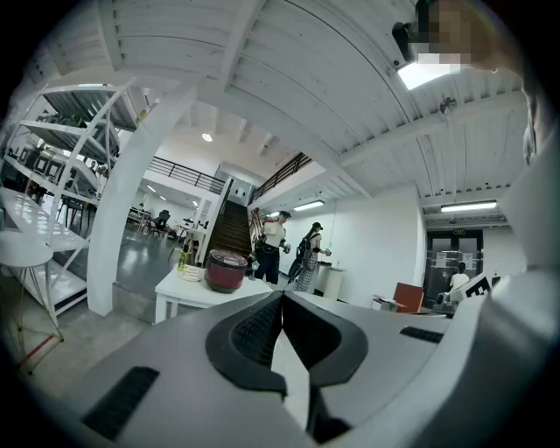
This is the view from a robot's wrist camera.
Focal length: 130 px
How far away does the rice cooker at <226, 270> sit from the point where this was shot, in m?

0.704 m.

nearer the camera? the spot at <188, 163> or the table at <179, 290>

The table at <179, 290>.

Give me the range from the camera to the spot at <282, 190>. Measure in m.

3.711 m.

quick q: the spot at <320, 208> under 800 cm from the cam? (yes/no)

Yes.

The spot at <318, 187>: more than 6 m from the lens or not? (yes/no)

No.

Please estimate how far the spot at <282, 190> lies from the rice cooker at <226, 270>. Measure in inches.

129.8 in.

